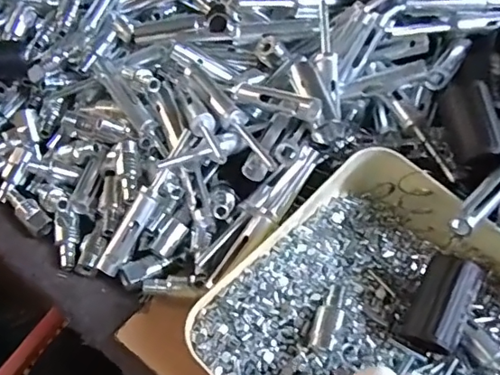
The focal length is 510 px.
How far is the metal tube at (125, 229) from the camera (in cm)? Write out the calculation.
Opposite edges: (152, 191), (105, 274)
True size ≈ 7.7 cm
Size in pixels = √((152 − 105)² + (274 − 191)²) = 95 px
Depth = focal length × true size ÷ size in pixels = 510 × 7.7 ÷ 95 = 41.3 cm
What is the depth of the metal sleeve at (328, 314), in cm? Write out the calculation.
Opposite edges: (340, 284), (317, 351)
True size ≈ 4.8 cm
Size in pixels = √((340 − 317)² + (351 − 284)²) = 71 px
Depth = focal length × true size ÷ size in pixels = 510 × 4.8 ÷ 71 = 34.5 cm
